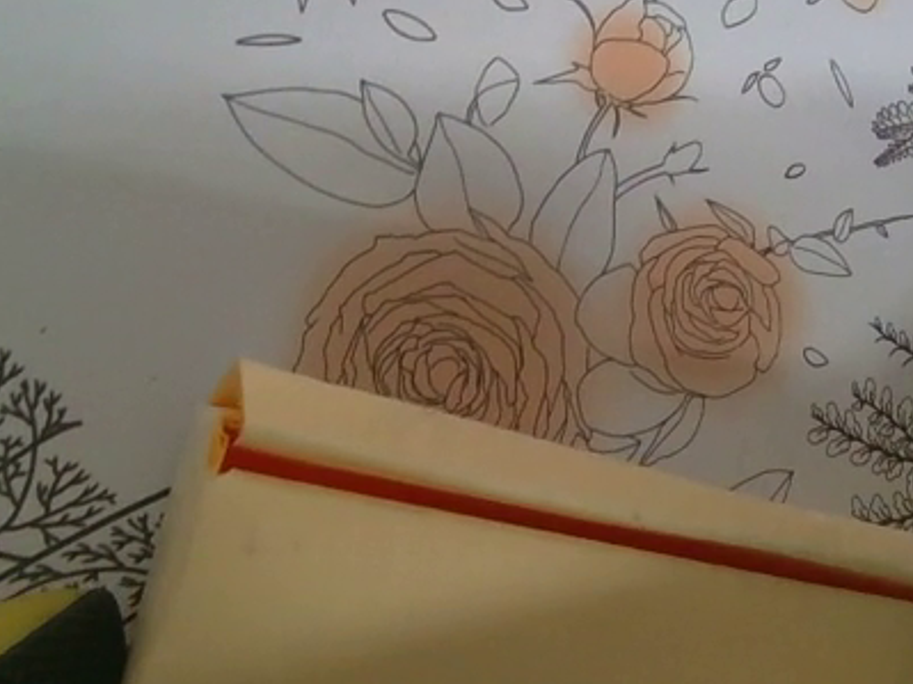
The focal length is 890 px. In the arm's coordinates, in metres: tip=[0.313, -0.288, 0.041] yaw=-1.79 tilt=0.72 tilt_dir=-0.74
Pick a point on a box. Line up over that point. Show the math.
Box: at (561, 671)
Going straight down, the gripper lands at: (562, 629)
Gap right in the image ≈ -0.008 m
Gap up in the image ≈ 0.000 m
Image right, in the arm's axes = (cos(yaw), sin(yaw)) = (cos(-1.79), sin(-1.79)) = (-0.217, -0.976)
Image up, in the arm's axes = (-sin(yaw), cos(yaw)) = (0.976, -0.217)
Move = gap right * image right + gap up * image up = -0.008 * (-0.217, -0.976) + 0.000 * (0.976, -0.217) = (0.002, 0.008) m
Goal = tip + move = (0.313, -0.288) + (0.002, 0.008) = (0.315, -0.280) m
Distance to move = sqrt(0.002^2 + 0.008^2) = 0.008 m
Lined up before moving (within 0.02 m)? 0.008 < 0.02, so yes
